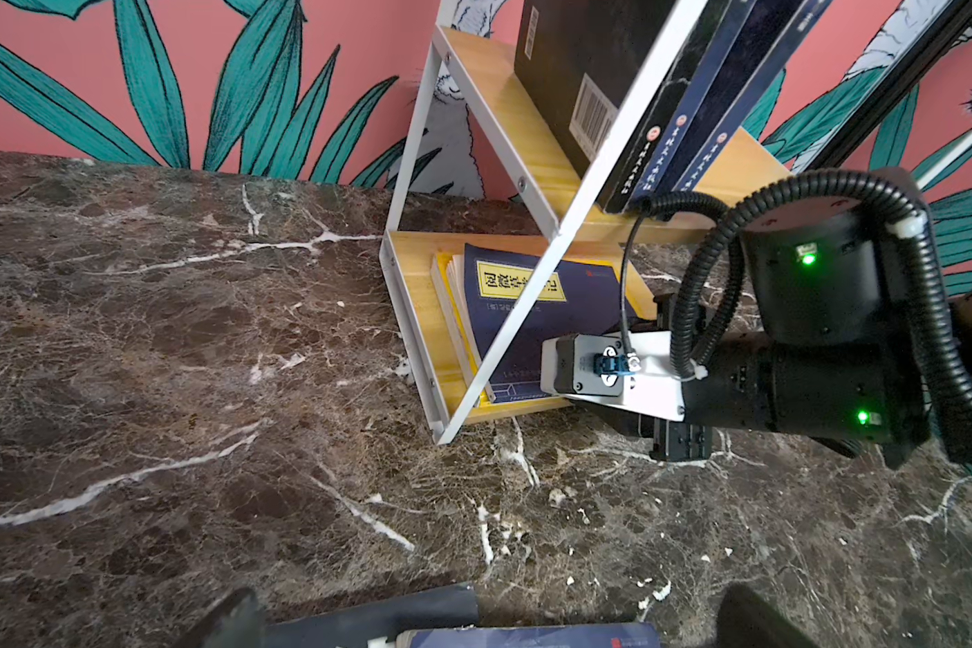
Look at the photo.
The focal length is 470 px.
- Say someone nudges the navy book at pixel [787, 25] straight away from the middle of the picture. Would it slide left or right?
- right
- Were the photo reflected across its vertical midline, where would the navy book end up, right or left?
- left
